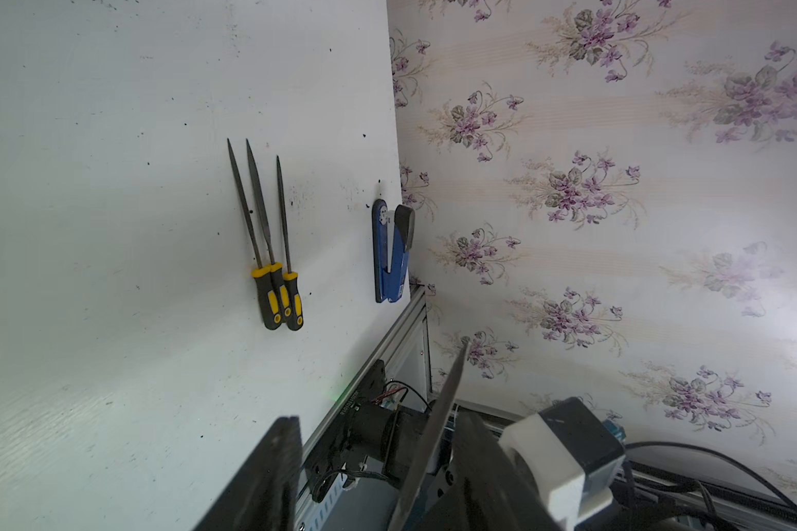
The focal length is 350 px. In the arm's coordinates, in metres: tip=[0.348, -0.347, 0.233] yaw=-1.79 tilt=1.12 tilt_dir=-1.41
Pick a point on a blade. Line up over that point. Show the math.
Blade: at (227, 140)
Spot straight below the gripper: (33, 306)
Offset right in the image: about 0.135 m
Offset up in the image: about 0.102 m
Image right, in the arm's axes = (cos(yaw), sin(yaw)) = (cos(-1.79), sin(-1.79)) = (-0.217, -0.976)
Image up, in the arm's axes = (-sin(yaw), cos(yaw)) = (0.976, -0.217)
Move = offset right * image right + offset up * image up = 0.135 * (-0.217, -0.976) + 0.102 * (0.976, -0.217) = (0.070, -0.154) m
New position = tip + move = (0.348, -0.347) + (0.070, -0.154) = (0.418, -0.501) m
Distance to move = sqrt(0.070^2 + (-0.154)^2) = 0.169 m
Already lined up (within 0.02 m)? 0.169 >= 0.02, so no
